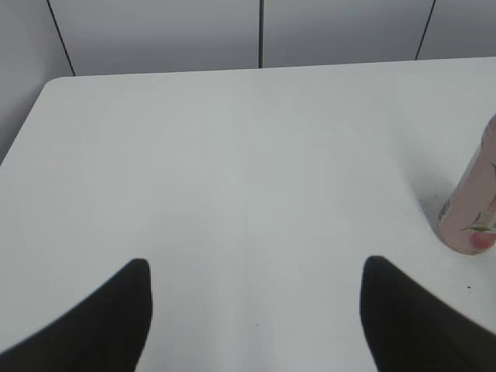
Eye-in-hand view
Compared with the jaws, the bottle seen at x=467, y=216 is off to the right.
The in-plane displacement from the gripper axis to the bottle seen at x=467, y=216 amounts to 8.3 inches to the right and 3.9 inches down.
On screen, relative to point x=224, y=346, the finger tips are higher.
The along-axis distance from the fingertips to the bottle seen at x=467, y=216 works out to 9.5 inches.
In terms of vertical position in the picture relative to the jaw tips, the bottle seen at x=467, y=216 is further up.
